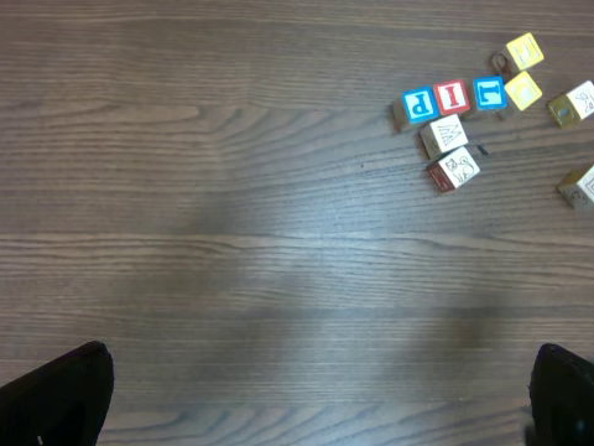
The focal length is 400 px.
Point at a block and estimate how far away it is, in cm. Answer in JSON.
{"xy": [584, 186], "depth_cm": 38.8}
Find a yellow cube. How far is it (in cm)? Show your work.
Position in the image: (525, 92)
Opposite edges: (513, 78), (533, 103)
Apparent span = √((533 - 513)² + (103 - 78)²) = 32 px
True span ≈ 3.1 cm
Distance from the camera = focal length × true span / apparent span = 400 × 3.1 / 32 = 38.8 cm
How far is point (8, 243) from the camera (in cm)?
35.9
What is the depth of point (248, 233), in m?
0.382
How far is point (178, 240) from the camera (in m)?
0.375
